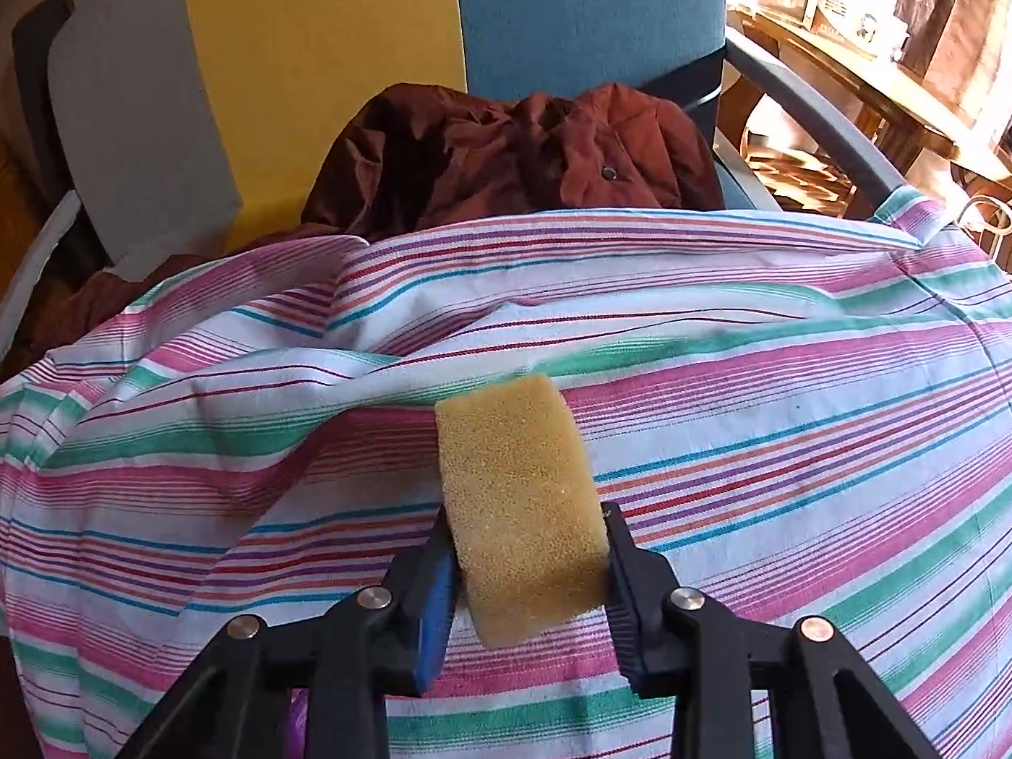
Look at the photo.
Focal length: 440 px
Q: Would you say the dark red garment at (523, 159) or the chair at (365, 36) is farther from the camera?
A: The chair.
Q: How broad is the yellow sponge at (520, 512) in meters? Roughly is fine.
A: 0.04 metres.
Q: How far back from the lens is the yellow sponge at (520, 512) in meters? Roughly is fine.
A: 0.10 metres.
